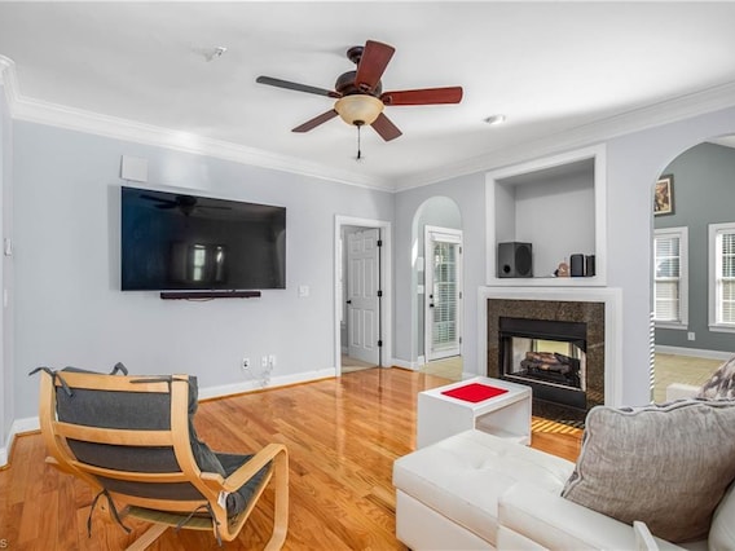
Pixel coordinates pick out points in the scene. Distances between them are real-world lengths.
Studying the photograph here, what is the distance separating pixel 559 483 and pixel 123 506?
2122 millimetres

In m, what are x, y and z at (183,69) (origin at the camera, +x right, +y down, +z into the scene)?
(-1.28, -1.44, 2.69)

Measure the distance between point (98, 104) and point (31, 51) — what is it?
2.43 ft

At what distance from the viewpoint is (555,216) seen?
4.41 metres

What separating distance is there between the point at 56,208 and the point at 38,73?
1060 mm

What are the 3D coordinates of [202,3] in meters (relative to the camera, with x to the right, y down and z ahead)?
(-0.87, -1.44, 2.04)

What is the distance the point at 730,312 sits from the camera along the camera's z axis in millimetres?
6032

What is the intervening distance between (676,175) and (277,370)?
7.04m

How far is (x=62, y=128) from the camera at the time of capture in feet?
10.9

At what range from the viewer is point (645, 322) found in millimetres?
3340

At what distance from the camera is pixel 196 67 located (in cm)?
268

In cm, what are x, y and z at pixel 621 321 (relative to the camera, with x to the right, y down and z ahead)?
(227, 41, 347)

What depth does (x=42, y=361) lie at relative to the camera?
10.5 ft

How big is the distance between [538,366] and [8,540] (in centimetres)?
430

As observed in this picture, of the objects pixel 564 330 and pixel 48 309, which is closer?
pixel 48 309

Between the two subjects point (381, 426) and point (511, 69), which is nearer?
point (511, 69)

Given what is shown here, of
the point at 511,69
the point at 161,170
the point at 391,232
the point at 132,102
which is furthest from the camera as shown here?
the point at 391,232

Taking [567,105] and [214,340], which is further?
[214,340]

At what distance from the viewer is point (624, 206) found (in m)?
3.49

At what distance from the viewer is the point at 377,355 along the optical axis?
5809 millimetres

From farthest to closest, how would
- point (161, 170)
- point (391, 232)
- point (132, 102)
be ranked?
point (391, 232), point (161, 170), point (132, 102)

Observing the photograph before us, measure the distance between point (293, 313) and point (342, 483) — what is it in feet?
8.32

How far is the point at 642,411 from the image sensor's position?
1114mm
